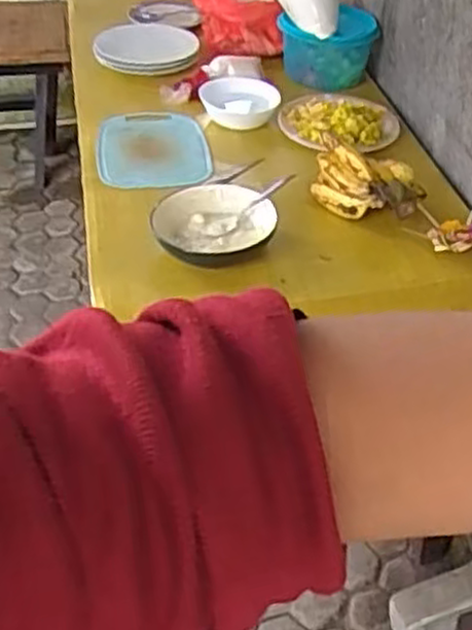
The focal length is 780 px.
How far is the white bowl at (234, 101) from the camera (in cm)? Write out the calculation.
Opposite edges: (200, 102), (281, 102)
True span ≈ 14.9 cm
Span in the image = 281 − 200 = 81 px
Distance from the camera = focal length × true span / span in the image = 780 × 14.9 / 81 = 143.5 cm
